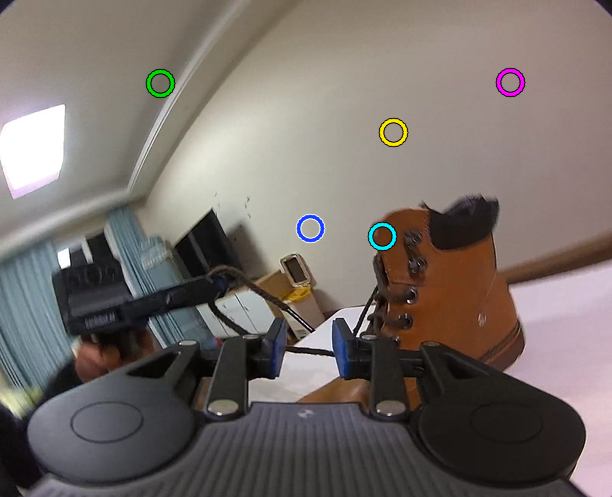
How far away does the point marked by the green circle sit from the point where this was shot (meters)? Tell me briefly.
Around 2.15 m.
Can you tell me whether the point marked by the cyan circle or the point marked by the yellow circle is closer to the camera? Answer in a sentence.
Pretty sure it's the point marked by the cyan circle.
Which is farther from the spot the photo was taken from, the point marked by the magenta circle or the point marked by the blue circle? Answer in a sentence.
The point marked by the blue circle sits farther back.
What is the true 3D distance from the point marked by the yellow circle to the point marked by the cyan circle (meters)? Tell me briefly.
About 1.62 m, straight-line.
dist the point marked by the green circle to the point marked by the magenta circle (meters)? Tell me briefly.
Around 2.82 m, point to point.
